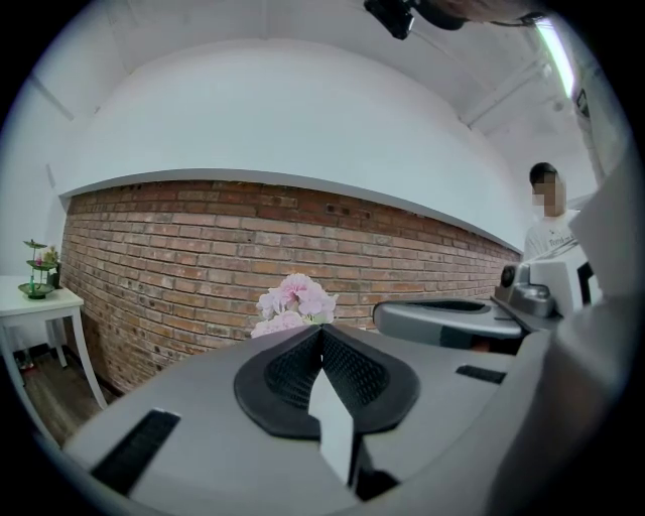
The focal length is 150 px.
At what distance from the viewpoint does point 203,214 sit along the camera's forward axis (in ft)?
1.847

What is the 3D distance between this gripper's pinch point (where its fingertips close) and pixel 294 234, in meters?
0.565

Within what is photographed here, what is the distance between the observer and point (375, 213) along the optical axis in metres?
0.732

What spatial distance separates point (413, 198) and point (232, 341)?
1.032m

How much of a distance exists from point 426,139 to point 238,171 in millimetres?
1084

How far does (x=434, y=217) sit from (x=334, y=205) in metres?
0.592

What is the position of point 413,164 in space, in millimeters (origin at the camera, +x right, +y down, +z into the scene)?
(476, -468, 644)

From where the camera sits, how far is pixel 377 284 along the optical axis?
0.700 m

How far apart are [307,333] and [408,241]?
0.834 meters

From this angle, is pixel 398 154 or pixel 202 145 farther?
pixel 398 154

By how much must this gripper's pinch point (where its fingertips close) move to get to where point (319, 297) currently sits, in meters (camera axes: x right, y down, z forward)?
(-0.010, 0.009, 0.109)

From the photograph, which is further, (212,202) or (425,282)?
(425,282)

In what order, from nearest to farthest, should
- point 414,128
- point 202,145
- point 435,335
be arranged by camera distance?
1. point 435,335
2. point 202,145
3. point 414,128

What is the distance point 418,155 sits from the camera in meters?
0.662

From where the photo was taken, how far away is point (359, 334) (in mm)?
94

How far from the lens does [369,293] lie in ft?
2.255

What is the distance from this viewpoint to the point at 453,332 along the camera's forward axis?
0.063m

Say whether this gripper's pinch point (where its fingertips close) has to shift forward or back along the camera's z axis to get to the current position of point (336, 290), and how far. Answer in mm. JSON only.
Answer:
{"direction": "forward", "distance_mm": 547}

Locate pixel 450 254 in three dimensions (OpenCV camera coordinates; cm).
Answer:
(86.6, -0.6, 83.5)

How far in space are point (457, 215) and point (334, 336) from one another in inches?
40.53

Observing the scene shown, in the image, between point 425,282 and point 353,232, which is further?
point 425,282

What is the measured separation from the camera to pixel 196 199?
21.96 inches

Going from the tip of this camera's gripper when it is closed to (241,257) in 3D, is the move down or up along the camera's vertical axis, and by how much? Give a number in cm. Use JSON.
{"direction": "up", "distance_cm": 4.4}

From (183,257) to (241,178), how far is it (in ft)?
1.392

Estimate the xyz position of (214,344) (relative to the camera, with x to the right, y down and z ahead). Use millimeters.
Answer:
(-465, 387, 523)

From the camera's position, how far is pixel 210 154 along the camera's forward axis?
1.478 feet

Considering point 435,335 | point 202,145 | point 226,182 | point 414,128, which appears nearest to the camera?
point 435,335
